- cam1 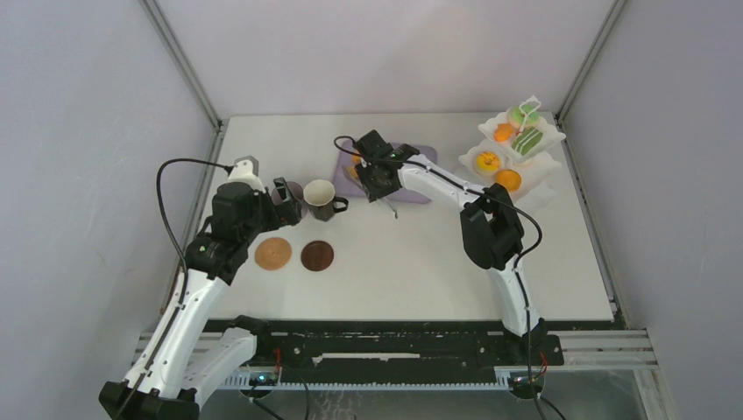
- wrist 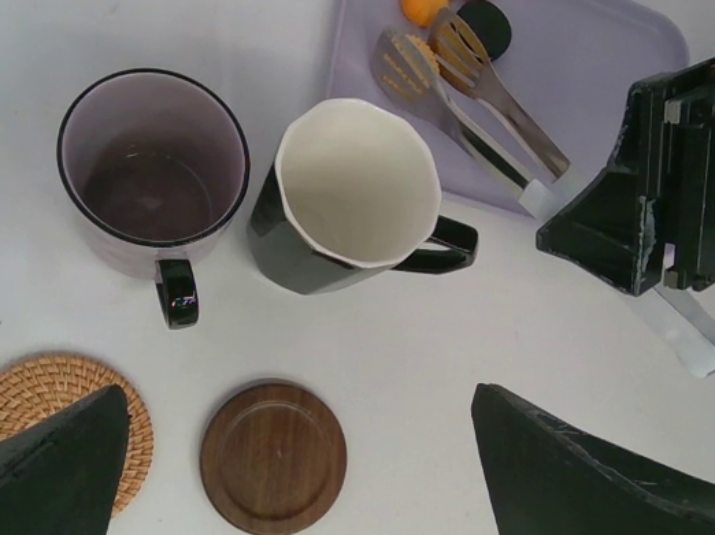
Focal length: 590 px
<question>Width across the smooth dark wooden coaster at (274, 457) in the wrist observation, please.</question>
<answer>9.0 centimeters.</answer>
